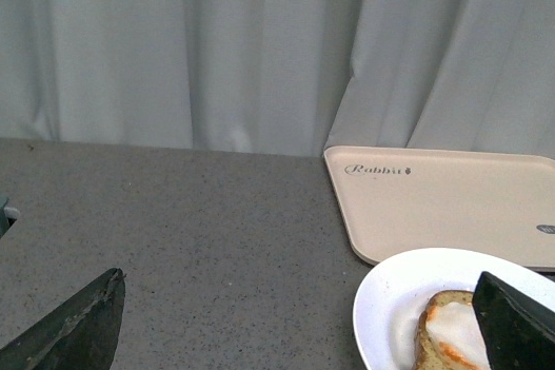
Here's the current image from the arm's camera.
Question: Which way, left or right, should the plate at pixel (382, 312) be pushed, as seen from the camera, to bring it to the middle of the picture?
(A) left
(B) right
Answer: A

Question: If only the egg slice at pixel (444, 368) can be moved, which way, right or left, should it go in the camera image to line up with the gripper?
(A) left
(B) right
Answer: A

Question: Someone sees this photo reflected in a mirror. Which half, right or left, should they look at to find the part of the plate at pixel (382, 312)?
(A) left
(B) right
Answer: A

